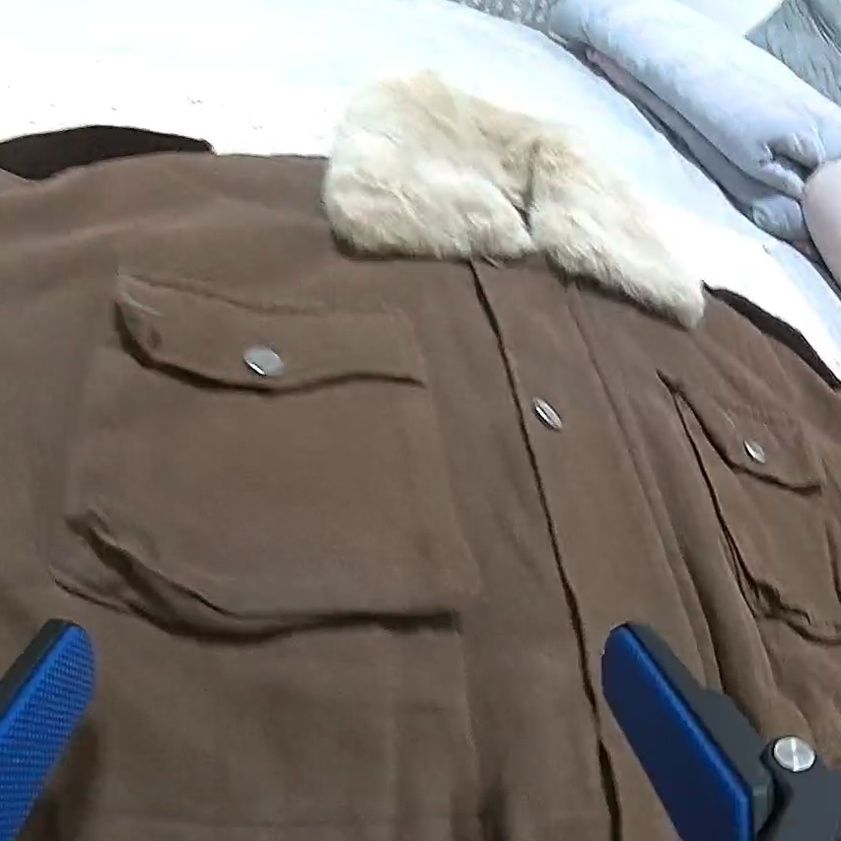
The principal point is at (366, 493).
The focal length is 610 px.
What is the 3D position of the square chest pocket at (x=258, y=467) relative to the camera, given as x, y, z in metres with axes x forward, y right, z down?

(0.183, -0.027, 0.001)

